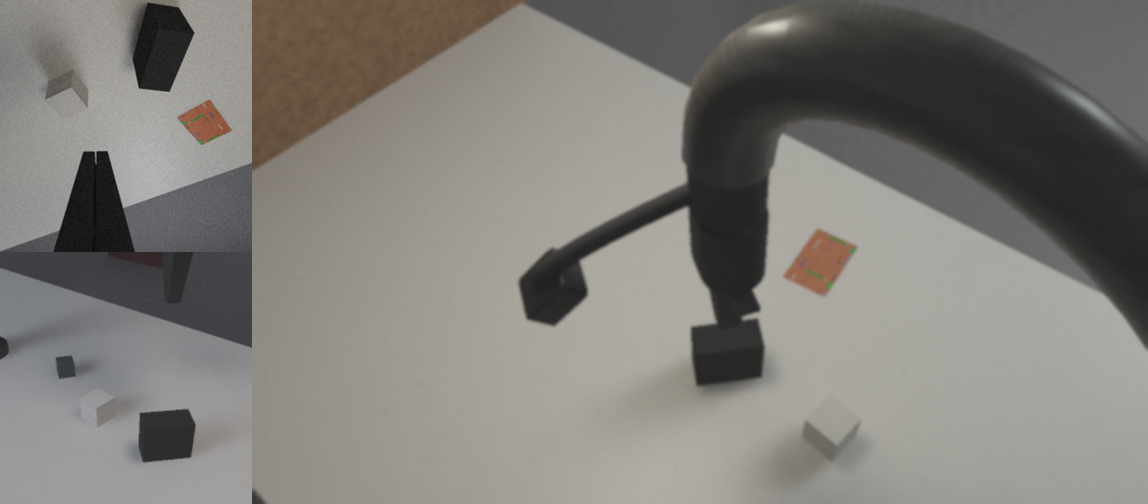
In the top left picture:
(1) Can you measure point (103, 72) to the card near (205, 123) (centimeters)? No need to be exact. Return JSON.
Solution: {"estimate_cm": 18}
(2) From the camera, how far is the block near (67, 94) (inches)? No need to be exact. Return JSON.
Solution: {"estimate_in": 12}
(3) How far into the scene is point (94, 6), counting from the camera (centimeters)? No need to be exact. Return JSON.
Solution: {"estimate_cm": 27}
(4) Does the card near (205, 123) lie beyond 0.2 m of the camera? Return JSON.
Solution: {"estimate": true}
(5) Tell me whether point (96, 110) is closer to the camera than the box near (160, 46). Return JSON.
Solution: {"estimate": false}
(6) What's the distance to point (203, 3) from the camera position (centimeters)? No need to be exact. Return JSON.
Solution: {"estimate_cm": 28}
